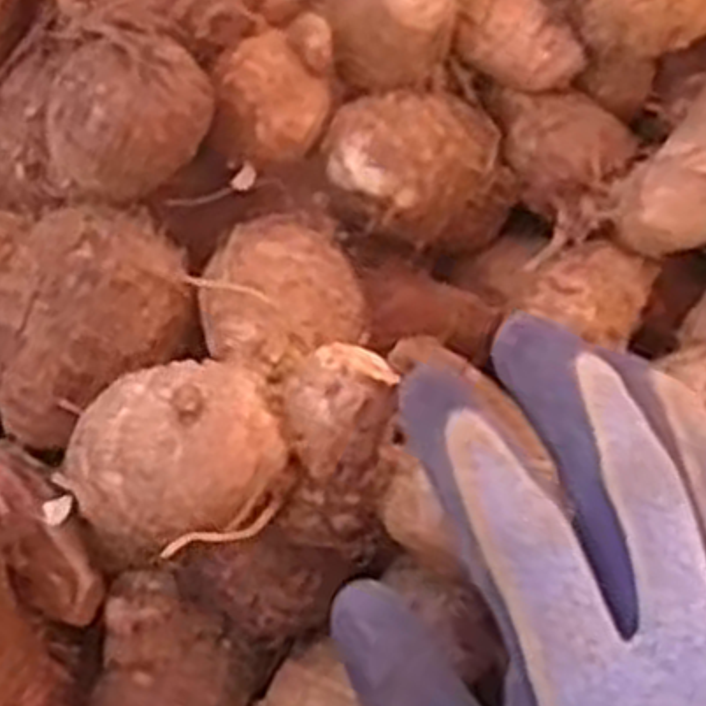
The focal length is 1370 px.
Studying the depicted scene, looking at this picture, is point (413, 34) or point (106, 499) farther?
point (413, 34)

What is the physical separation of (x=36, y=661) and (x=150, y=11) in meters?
0.19

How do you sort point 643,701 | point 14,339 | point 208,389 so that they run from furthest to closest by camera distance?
1. point 14,339
2. point 208,389
3. point 643,701

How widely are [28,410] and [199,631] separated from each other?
88 millimetres

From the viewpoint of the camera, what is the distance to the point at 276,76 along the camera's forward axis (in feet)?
1.31

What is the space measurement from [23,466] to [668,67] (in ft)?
0.80

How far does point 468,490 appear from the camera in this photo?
10.94 inches

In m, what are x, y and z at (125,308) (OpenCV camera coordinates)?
(-0.062, -0.012, 0.375)

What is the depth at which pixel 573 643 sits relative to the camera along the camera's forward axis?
269 mm

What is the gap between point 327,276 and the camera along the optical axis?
38.7 cm

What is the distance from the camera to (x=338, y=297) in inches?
15.20

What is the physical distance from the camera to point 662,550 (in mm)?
280

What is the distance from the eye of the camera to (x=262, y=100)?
400 mm

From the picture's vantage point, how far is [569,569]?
0.27 m

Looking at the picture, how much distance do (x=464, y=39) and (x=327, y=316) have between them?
0.336 feet

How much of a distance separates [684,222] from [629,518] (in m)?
0.15

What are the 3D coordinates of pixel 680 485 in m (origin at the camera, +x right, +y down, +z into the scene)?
(0.069, 0.028, 0.289)

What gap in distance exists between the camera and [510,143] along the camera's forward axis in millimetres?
434

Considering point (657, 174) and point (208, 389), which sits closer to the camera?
point (208, 389)

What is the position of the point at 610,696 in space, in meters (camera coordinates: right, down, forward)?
(0.050, 0.066, 0.268)

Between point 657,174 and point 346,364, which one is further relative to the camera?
point 657,174

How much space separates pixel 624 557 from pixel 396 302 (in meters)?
0.16

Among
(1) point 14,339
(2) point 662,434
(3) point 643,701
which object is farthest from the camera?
(1) point 14,339
